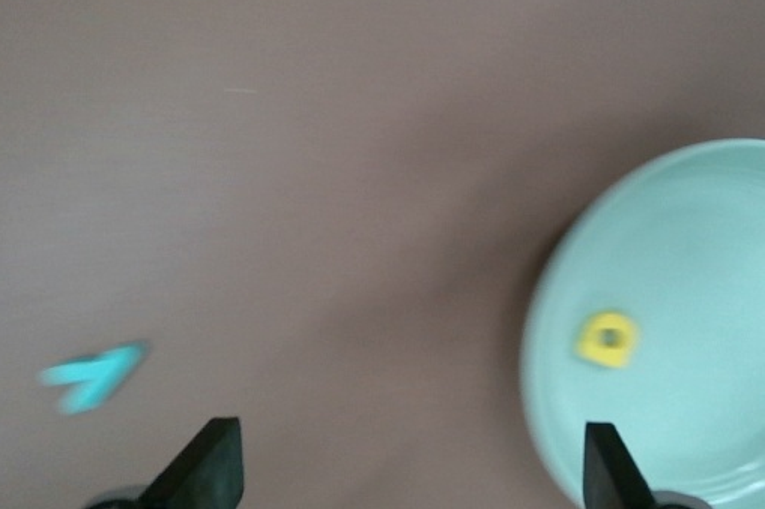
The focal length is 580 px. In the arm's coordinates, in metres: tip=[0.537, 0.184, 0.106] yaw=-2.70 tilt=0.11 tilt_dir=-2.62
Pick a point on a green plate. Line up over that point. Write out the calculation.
Green plate: at (722, 332)
Where the gripper would land: (404, 324)
Gap right in the image ≈ 0.159 m
Gap up in the image ≈ -0.011 m
Image right, in the arm's axes = (cos(yaw), sin(yaw)) = (cos(-2.70), sin(-2.70)) = (-0.904, -0.427)
Image up, in the arm's axes = (-sin(yaw), cos(yaw)) = (0.427, -0.904)
Move = gap right * image right + gap up * image up = 0.159 * (-0.904, -0.427) + (-0.011) * (0.427, -0.904) = (-0.148, -0.058) m
New position = tip + move = (0.537, 0.184) + (-0.148, -0.058) = (0.389, 0.126) m
Distance to move = sqrt((-0.148)^2 + (-0.058)^2) = 0.159 m
Lined up already (within 0.02 m)? 0.159 >= 0.02, so no
